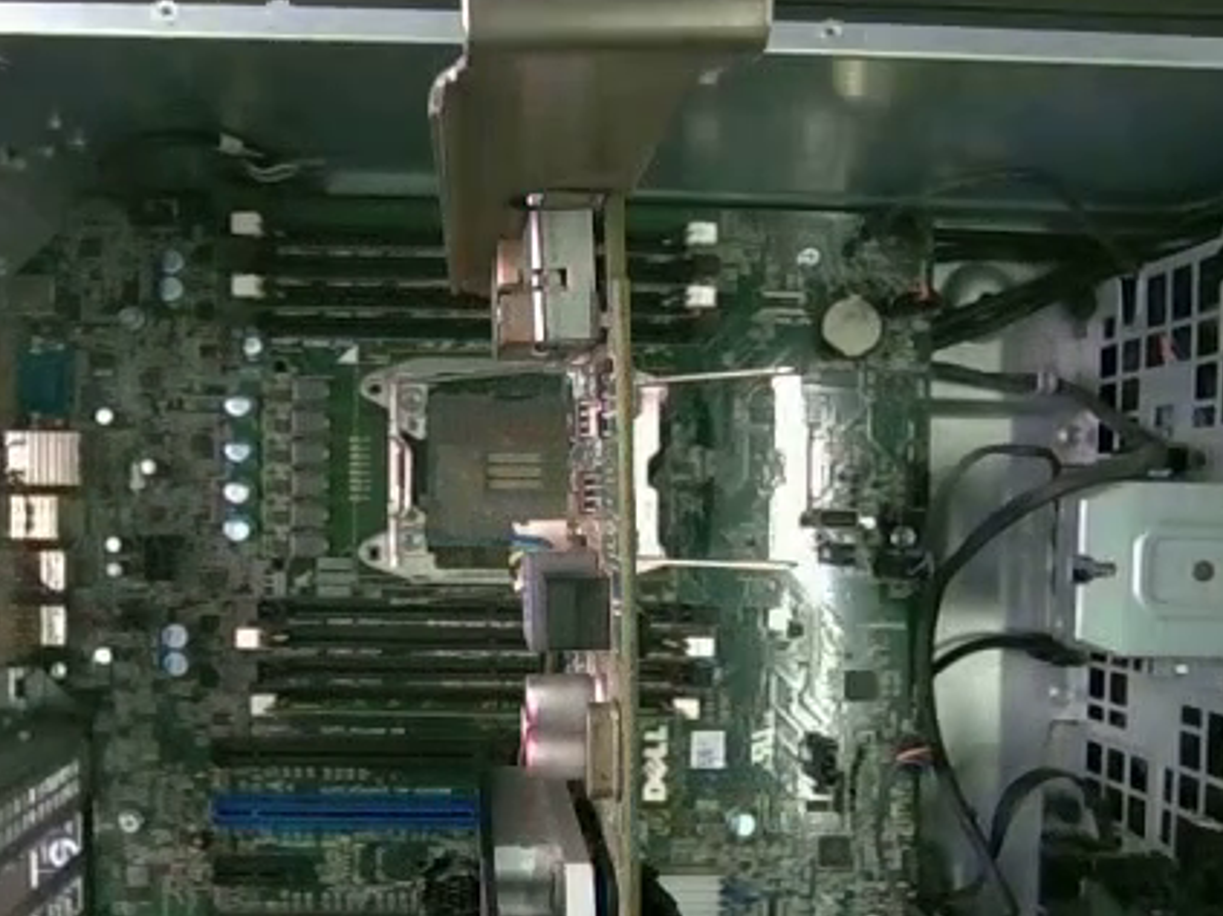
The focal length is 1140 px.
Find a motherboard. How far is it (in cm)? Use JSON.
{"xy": [287, 478], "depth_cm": 38.3}
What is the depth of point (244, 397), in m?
0.373
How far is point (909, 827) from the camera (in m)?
0.395
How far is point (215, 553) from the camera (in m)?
0.384
